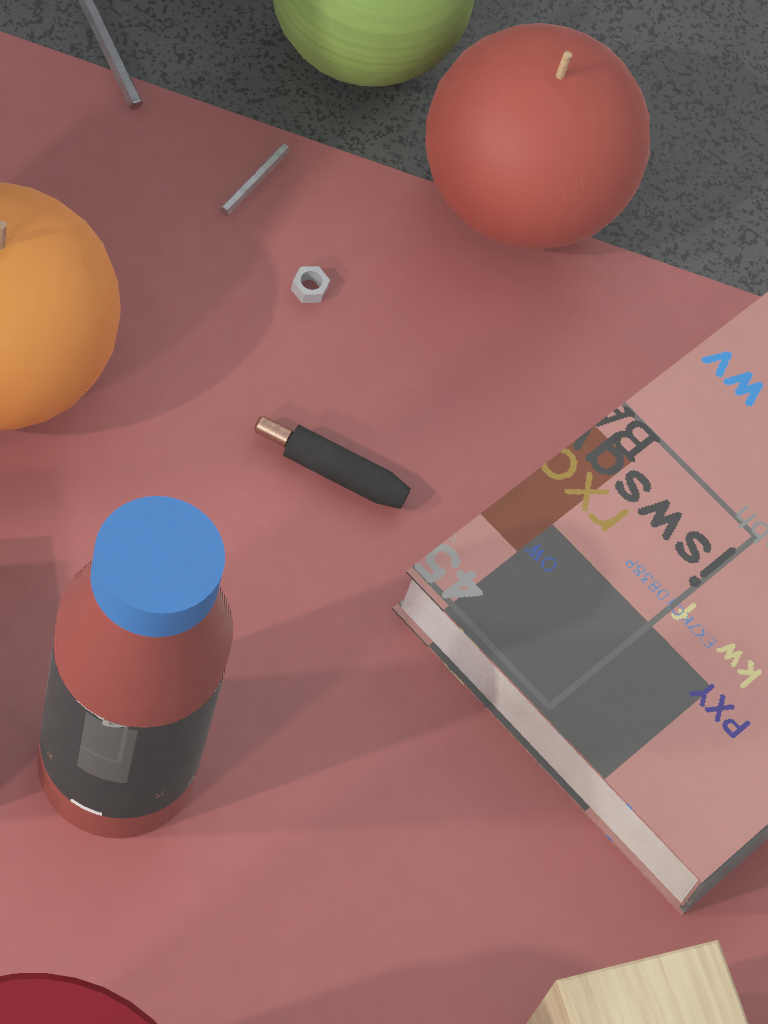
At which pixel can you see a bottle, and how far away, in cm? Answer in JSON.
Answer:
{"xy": [135, 670], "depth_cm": 66.3}

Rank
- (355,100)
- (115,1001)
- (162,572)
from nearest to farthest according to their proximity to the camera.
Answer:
(115,1001), (162,572), (355,100)

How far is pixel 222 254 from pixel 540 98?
106 millimetres

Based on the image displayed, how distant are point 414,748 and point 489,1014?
0.077 metres

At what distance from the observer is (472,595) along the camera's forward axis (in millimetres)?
771

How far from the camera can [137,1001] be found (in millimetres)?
729

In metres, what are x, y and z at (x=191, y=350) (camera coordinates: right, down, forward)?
(-0.056, -0.047, 0.821)

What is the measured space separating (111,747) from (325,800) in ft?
0.288

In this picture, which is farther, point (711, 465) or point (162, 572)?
point (711, 465)

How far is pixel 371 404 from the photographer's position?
2.698ft

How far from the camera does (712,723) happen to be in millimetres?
765

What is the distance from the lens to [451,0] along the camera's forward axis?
839 mm

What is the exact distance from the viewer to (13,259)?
752mm

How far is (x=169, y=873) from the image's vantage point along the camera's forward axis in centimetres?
74.7

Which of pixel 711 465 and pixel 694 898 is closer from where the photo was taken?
pixel 694 898

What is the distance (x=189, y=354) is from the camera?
820 millimetres

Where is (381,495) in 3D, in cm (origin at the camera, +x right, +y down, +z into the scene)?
(-0.1, -0.5, 80.0)

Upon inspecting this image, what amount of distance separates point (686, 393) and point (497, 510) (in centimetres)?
7.0
